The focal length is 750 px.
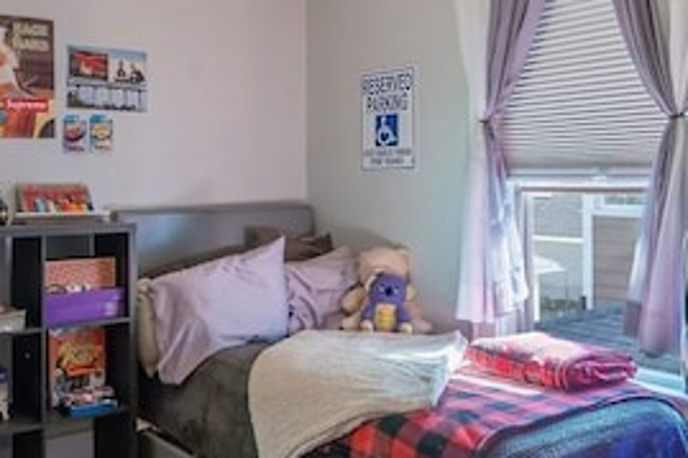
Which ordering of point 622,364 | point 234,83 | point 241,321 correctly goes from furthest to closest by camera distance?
point 234,83 > point 241,321 > point 622,364

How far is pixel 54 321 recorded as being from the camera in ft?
9.24

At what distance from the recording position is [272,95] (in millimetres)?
3856

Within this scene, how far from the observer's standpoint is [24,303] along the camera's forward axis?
9.50 ft

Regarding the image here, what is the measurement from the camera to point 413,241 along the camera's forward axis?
352 cm

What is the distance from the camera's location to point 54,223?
9.46ft

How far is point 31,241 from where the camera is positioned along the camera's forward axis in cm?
286

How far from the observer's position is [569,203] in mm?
3114

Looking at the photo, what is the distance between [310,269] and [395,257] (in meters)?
0.39

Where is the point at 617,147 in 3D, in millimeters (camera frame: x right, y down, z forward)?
(970, -302, 2834)

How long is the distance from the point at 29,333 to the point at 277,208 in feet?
4.67

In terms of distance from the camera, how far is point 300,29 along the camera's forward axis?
13.0 feet

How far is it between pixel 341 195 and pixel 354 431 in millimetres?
1763

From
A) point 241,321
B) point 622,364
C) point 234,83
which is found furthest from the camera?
point 234,83

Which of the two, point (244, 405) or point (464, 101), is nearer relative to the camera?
point (244, 405)

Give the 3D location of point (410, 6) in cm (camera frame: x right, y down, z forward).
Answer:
(29, -103, 345)

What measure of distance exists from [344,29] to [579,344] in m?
1.89

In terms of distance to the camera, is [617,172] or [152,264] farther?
[152,264]

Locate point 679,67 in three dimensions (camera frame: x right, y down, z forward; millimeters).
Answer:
(1060, -525, 2533)

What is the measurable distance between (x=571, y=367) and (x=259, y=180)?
1.90 m

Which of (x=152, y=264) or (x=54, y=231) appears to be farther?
(x=152, y=264)

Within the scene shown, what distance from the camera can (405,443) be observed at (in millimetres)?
2109

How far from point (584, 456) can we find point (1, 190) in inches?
92.1
